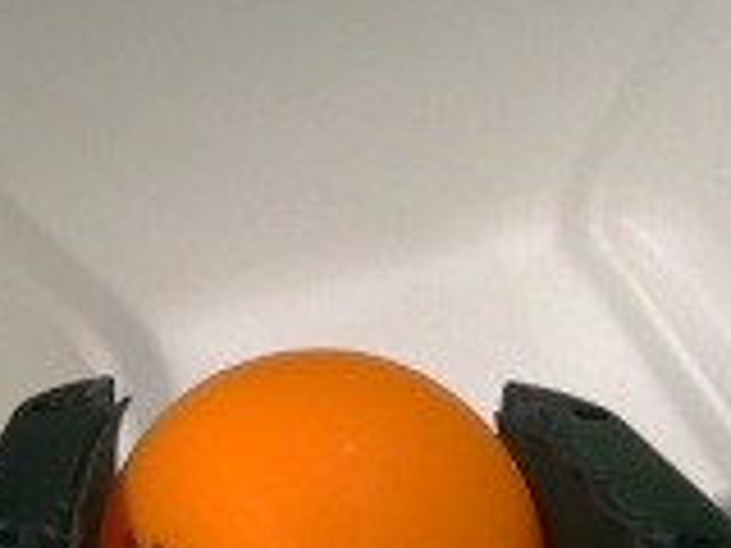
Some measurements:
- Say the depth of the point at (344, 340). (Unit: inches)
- The camera is 13.7 inches from the point at (344, 340).
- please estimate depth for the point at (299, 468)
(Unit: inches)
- It's 2.6 inches away.
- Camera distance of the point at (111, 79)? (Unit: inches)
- The camera is 10.6 inches from the point at (111, 79).
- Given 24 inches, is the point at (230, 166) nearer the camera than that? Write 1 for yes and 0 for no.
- 1
